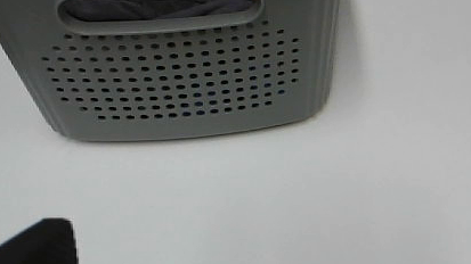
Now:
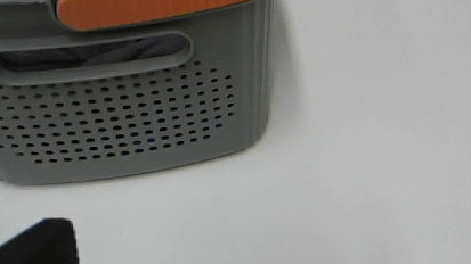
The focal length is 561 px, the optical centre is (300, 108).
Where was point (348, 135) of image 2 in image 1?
[412, 112]
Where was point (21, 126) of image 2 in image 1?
[86, 79]
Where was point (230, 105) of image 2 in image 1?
[295, 70]
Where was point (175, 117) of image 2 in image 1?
[238, 80]
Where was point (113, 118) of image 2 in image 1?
[177, 77]
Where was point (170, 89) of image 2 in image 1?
[236, 49]
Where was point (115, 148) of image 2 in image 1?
[177, 108]
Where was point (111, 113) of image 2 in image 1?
[175, 70]
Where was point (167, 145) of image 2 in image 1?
[228, 108]
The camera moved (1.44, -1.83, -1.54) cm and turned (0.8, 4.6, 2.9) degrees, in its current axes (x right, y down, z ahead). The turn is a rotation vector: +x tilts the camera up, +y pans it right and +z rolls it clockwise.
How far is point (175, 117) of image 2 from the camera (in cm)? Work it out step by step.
Match in image 1: (238, 80)
Lens distortion: small
Corrected for the turn = (238, 80) rotated by (-0.8, -4.6, -2.9) degrees = (191, 92)
Parallax in y = 92 − 117 = -25 px
Pixels from centre = 92 − 108 = -16 px
Depth = (focal length × move down − pixels from centre × move ahead) / parallax = (561 × (-1.83) − (-16) × (-1.54)) / (-25) = (-1026.63 − 24.64) / (-25) = -1051.27 / (-25) = 42.1 cm
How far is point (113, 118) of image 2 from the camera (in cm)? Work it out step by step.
Match in image 1: (177, 77)
Lens distortion: small
Corrected for the turn = (177, 77) rotated by (-0.8, -4.6, -2.9) degrees = (128, 92)
Parallax in y = 92 − 118 = -26 px
Pixels from centre = 92 − 108 = -16 px
Depth = (focal length × move down − pixels from centre × move ahead) / parallax = (561 × (-1.83) − (-16) × (-1.54)) / (-26) = (-1026.63 − 24.64) / (-26) = -1051.27 / (-26) = 40.4 cm
